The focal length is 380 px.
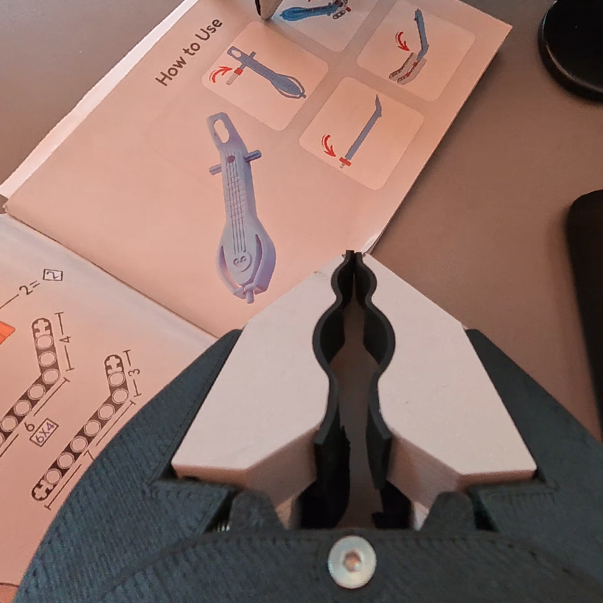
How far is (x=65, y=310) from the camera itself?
13.2 centimetres

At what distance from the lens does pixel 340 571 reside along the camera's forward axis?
5.1 centimetres

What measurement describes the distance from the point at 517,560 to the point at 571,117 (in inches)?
7.92

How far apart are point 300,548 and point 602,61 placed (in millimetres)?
239

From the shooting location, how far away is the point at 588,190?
0.160 metres

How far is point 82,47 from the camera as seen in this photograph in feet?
0.581

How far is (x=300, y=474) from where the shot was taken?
2.81 inches

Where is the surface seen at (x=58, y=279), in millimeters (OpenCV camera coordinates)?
(-78, -7, 140)

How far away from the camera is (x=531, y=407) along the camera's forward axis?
0.069 meters

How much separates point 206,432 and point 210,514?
0.051ft

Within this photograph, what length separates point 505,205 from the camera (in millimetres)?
160

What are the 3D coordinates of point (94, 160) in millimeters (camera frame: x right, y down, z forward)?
(-80, -57, 167)

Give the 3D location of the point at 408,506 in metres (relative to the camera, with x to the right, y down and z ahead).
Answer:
(0.041, 0.077, 0.139)

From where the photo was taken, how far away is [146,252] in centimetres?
15.9

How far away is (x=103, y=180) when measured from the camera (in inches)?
6.50

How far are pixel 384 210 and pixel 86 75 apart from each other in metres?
0.137
